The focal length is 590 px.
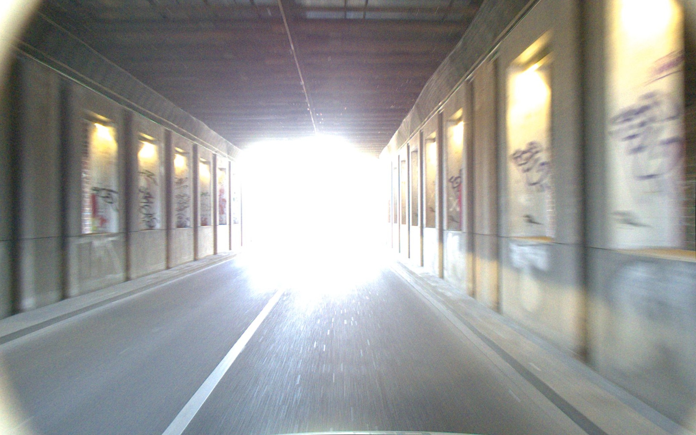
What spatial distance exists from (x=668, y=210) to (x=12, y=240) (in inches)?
339

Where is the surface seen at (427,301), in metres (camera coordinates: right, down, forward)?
(1.36, 1.53, 10.74)

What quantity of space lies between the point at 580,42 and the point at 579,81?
0.38 metres

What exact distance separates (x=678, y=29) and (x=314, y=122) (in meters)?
15.1

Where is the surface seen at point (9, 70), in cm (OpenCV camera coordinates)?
(-500, -199, 852)

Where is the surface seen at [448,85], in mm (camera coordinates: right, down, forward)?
(2092, -2706, 12887)

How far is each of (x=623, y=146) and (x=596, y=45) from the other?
99cm

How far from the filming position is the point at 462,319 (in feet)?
29.0

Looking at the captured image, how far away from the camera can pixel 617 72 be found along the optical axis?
17.0 feet

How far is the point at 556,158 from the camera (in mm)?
6505

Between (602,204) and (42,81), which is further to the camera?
(42,81)

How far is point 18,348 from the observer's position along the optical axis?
6862 mm

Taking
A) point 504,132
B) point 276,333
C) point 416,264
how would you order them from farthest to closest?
point 416,264
point 504,132
point 276,333

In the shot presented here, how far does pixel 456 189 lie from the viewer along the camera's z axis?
13.0m

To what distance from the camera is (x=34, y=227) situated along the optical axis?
927 centimetres

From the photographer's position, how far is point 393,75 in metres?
13.5

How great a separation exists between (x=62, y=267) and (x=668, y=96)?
382 inches

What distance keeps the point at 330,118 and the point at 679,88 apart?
15.1 metres

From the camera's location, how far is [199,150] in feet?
66.2

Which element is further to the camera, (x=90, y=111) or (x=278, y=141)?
(x=278, y=141)

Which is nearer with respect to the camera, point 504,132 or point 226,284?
point 504,132

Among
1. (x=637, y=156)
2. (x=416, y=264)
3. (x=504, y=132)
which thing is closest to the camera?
(x=637, y=156)

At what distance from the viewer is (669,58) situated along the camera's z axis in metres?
5.18
